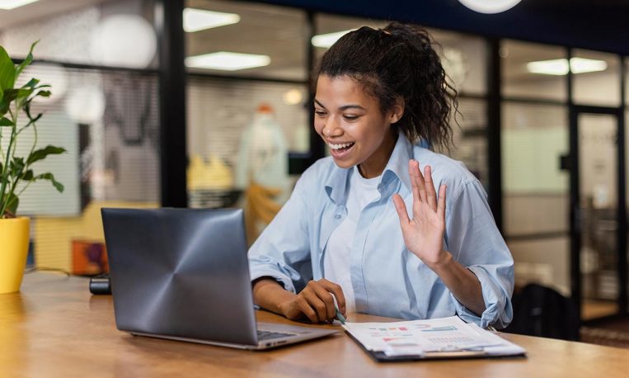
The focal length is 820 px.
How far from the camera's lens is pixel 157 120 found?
4.90 metres

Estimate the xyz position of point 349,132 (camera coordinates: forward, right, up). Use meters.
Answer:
(2.11, 0.09, 0.15)

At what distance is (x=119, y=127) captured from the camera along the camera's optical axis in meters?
4.74

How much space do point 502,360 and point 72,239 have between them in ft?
11.9

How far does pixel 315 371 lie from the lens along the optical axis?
1373mm

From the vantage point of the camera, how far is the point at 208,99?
5082 mm

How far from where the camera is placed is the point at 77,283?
259 centimetres

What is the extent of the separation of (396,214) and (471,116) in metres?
4.50

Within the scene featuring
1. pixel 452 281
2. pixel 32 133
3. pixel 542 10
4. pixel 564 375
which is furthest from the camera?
pixel 542 10

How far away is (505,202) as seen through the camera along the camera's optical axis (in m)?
6.70

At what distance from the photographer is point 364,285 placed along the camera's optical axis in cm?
218

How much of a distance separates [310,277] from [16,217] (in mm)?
916

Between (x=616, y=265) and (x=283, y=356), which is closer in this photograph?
(x=283, y=356)

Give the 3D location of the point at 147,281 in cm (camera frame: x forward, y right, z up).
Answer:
(162, -33, -18)

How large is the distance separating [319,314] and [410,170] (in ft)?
1.27

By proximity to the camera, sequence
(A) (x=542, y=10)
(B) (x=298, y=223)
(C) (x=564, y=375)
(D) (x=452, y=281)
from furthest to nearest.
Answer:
(A) (x=542, y=10), (B) (x=298, y=223), (D) (x=452, y=281), (C) (x=564, y=375)

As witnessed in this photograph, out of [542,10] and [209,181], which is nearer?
[209,181]

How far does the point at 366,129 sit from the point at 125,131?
9.58 ft

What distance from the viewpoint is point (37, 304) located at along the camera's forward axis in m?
2.19

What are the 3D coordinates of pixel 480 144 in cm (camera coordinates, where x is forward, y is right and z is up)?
(656, 133, 36)

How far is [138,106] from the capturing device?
15.8 ft

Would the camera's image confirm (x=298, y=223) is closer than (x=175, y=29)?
Yes

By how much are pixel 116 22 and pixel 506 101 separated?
3379 mm
